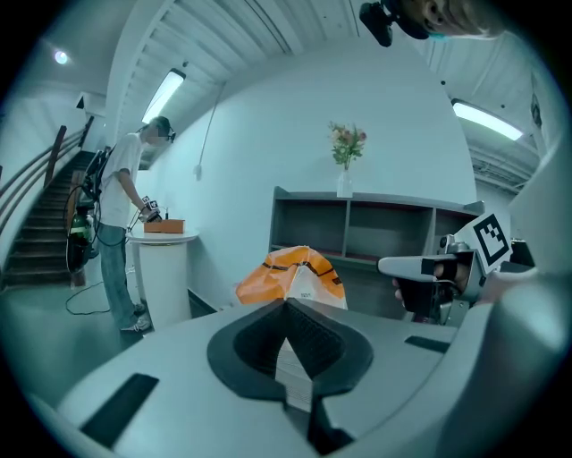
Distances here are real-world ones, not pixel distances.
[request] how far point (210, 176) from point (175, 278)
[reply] Approx. 86.4 centimeters
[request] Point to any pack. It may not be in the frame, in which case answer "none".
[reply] (304, 279)
